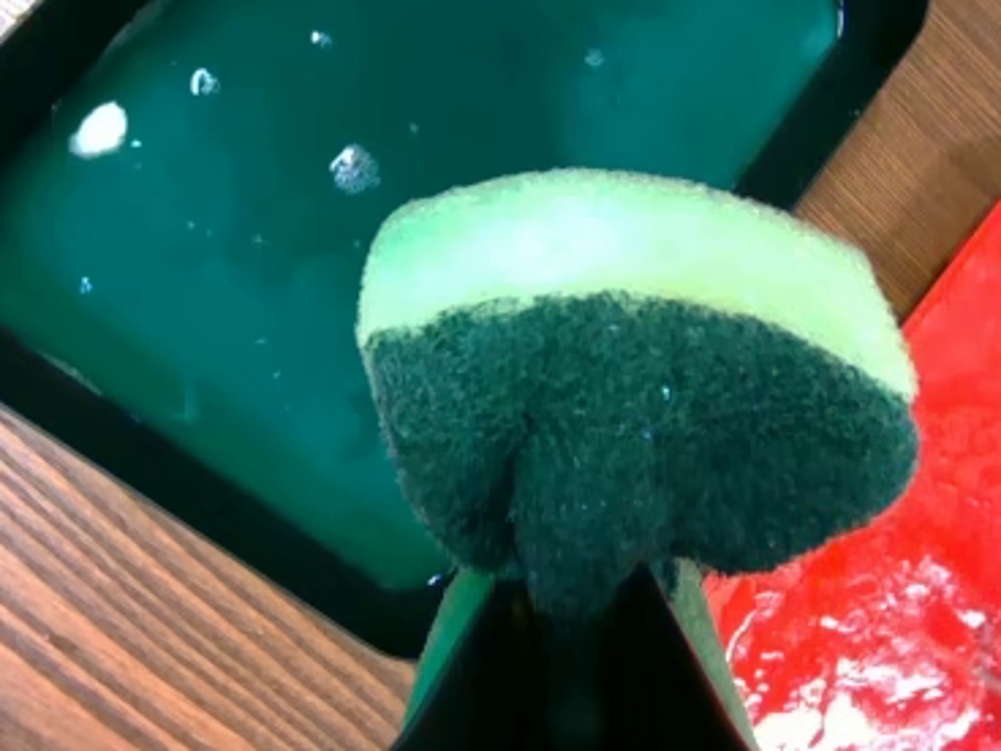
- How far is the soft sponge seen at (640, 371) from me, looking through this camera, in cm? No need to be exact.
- 7 centimeters
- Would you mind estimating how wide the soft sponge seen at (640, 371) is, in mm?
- 45 millimeters
